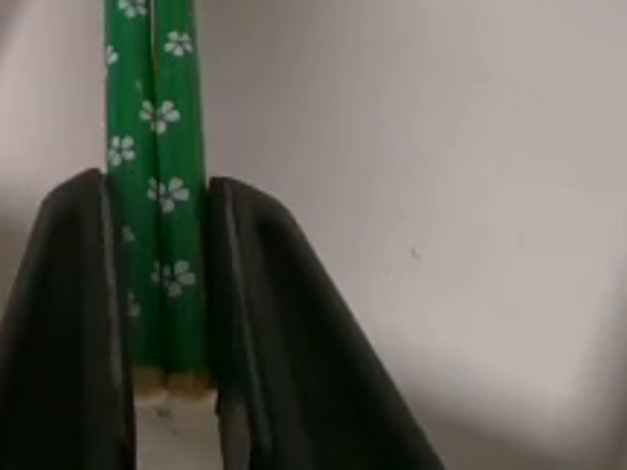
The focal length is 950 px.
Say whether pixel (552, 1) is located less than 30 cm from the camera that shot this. No.
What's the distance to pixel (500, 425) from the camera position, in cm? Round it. Approx. 45 cm.
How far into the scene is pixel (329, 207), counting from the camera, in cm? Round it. Approx. 44 cm.
